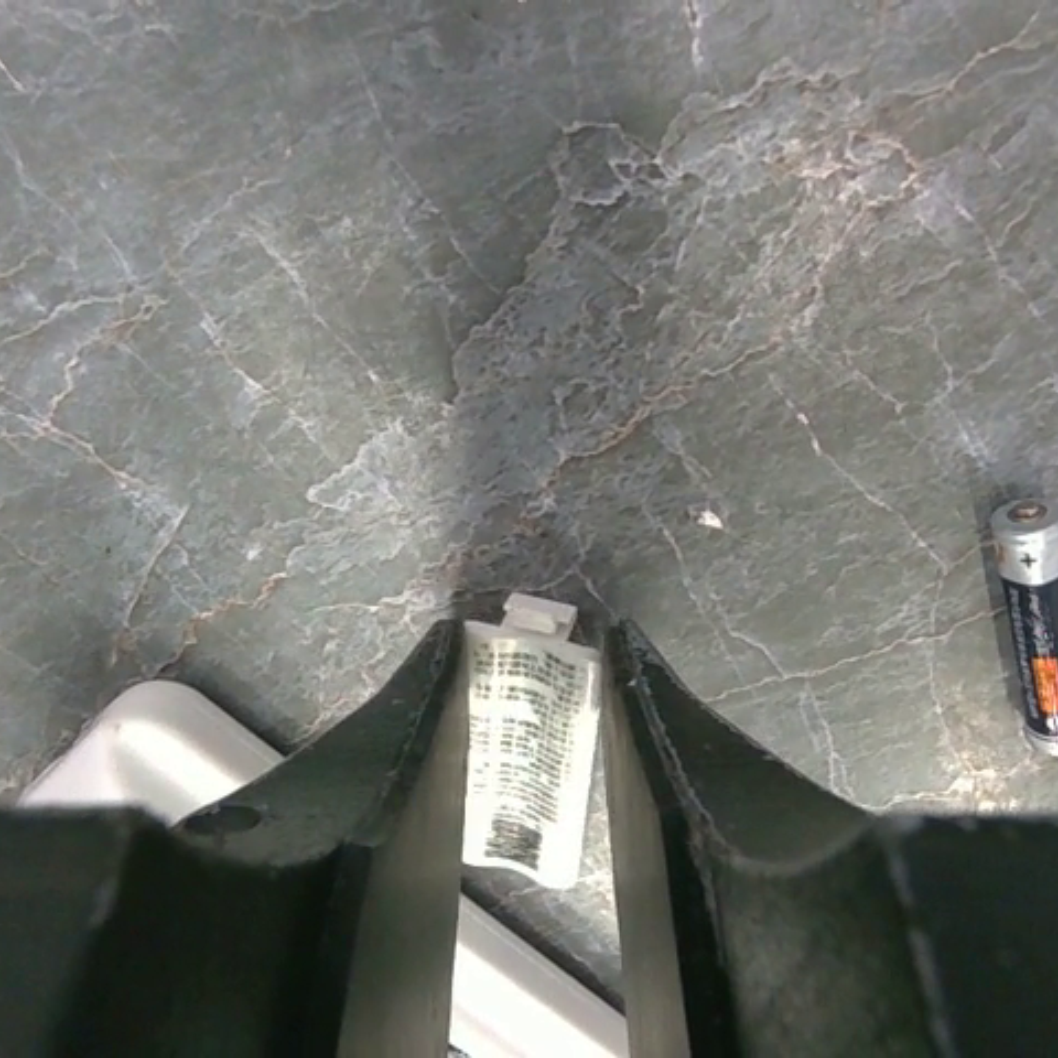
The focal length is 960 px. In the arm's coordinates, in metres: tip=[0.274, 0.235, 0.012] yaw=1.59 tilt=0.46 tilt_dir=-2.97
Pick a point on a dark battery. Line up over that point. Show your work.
Dark battery: pixel (1023, 523)
Spot straight below the gripper: (539, 630)
Error right in the picture: about 0.069 m
Error up in the picture: about 0.023 m
Picture right, in the arm's axes = (cos(yaw), sin(yaw)) = (cos(1.59), sin(1.59)) = (-0.019, 1.000)
Picture up, in the arm's axes = (-sin(yaw), cos(yaw)) = (-1.000, -0.019)
Move = error right * picture right + error up * picture up = 0.069 * (-0.019, 1.000) + 0.023 * (-1.000, -0.019) = (-0.024, 0.069) m
Goal = tip + move = (0.274, 0.235) + (-0.024, 0.069) = (0.250, 0.304) m
Length of the move = sqrt((-0.024)^2 + 0.069^2) = 0.073 m
Lined up before moving (within 0.02 m)? 0.073 >= 0.02, so no
